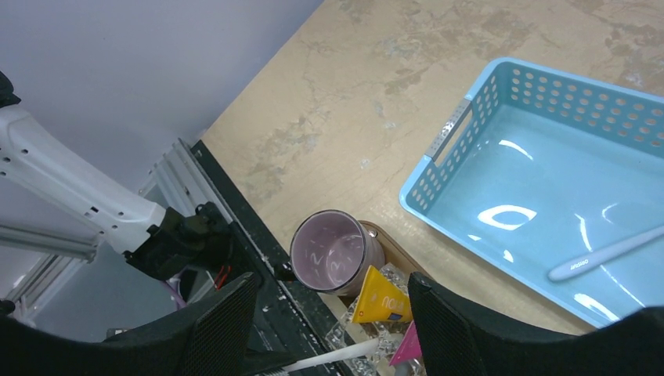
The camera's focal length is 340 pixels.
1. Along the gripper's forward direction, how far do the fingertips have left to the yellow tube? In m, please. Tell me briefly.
Around 0.066 m to go.
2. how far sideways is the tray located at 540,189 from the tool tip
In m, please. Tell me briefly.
From here, 0.243 m to the right.
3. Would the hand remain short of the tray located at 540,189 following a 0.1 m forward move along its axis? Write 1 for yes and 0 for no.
1
